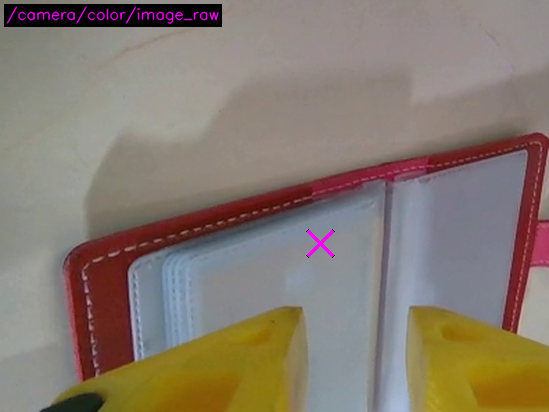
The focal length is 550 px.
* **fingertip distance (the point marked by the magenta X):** 1.6 inches
